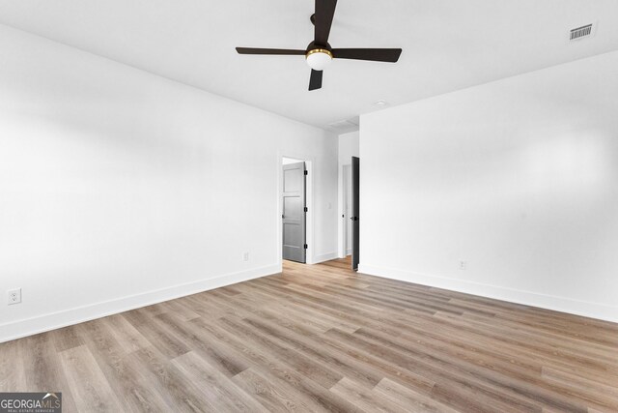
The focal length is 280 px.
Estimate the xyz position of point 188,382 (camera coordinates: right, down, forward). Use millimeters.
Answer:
(-830, 1214, 1917)

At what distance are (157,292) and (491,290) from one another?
428cm

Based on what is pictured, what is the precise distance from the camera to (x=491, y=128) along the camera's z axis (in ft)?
12.0

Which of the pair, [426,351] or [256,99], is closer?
[426,351]

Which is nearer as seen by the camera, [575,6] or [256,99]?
[575,6]

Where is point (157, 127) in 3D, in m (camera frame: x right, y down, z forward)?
(-1.88, -0.99, 3.46)

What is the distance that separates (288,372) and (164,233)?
7.94ft

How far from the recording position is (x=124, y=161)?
318 centimetres

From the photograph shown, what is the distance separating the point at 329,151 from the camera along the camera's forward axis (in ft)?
19.8

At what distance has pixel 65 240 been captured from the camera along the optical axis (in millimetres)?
2783

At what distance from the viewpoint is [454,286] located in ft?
13.0

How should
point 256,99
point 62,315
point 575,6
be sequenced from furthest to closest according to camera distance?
point 256,99 > point 62,315 > point 575,6

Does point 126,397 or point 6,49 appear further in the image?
point 6,49

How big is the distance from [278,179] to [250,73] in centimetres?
193

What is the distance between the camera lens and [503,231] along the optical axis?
141 inches

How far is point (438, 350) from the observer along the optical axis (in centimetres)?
234

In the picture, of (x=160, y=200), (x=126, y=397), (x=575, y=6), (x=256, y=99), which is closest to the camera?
(x=126, y=397)

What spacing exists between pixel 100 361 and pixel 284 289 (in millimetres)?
2228

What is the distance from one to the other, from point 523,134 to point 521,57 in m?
0.91

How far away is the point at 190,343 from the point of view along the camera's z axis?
244 centimetres

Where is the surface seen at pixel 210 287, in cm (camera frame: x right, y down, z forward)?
(-142, 116, 397)

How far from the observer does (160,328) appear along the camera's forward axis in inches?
108

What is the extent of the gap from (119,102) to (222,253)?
2.31 metres
